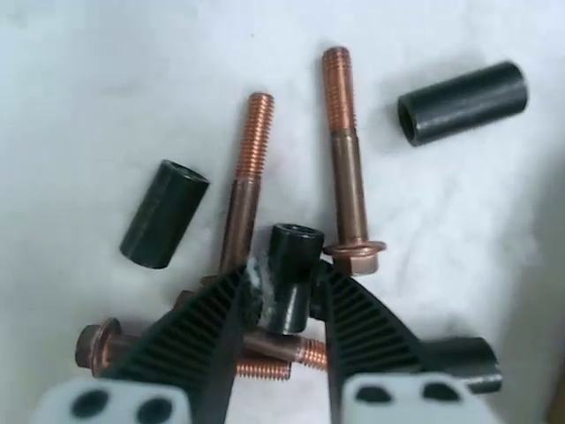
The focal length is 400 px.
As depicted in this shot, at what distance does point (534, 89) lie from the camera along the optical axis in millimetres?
139

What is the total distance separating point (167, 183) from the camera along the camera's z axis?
0.135 m

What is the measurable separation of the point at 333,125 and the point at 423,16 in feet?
0.165

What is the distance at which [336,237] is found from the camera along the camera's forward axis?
14.6 cm

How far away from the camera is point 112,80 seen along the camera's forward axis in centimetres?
15.0

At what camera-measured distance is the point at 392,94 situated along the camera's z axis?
0.465ft

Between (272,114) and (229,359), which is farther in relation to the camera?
(272,114)

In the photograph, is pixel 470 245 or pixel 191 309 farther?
pixel 470 245

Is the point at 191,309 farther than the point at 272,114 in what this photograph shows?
No

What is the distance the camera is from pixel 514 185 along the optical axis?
0.462 ft

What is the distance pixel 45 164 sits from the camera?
15.4cm

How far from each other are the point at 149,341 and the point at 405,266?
0.092 m

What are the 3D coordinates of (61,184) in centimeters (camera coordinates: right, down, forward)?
(-8.8, -1.1, 15.4)

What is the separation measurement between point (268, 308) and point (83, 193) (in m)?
0.087

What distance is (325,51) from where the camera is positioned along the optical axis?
0.139 metres

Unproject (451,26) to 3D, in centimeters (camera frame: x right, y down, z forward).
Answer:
(5.6, -6.5, 14.0)

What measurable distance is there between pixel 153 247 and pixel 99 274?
0.032m

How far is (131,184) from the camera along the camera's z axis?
5.98 inches

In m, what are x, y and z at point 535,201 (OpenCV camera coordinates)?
(0.086, -0.004, 0.141)

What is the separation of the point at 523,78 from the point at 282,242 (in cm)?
9.0

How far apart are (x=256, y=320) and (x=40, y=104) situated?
117 mm
